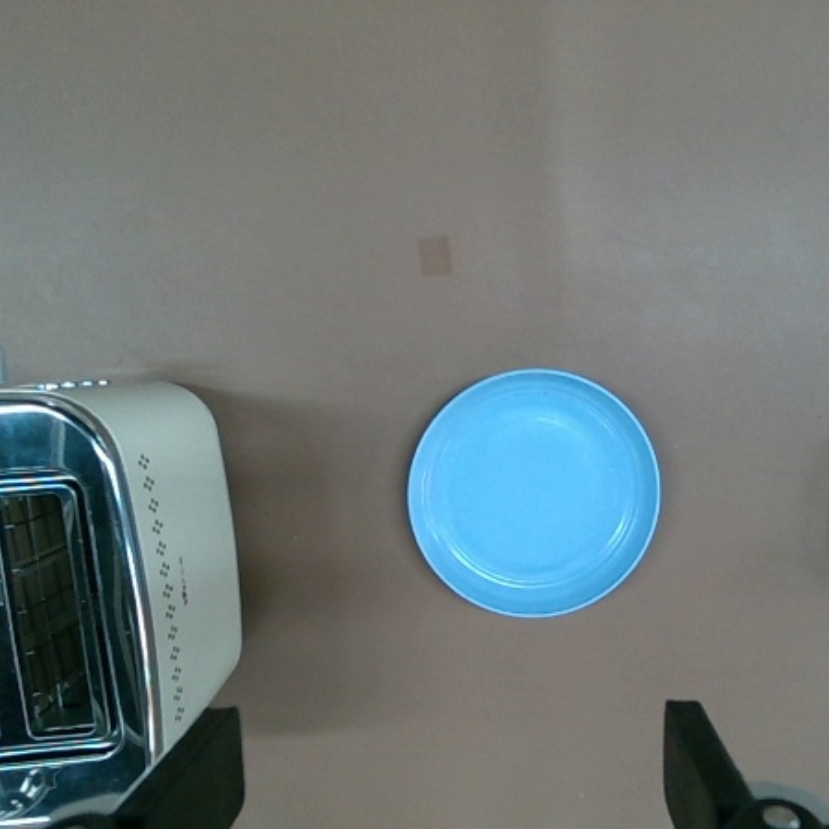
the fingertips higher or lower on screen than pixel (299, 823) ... Higher.
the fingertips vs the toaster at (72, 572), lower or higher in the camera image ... Lower.
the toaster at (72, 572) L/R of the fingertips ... Left.
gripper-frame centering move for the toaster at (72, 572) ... 23.0 cm left, then 2.6 cm down.
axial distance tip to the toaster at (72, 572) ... 22.9 cm.
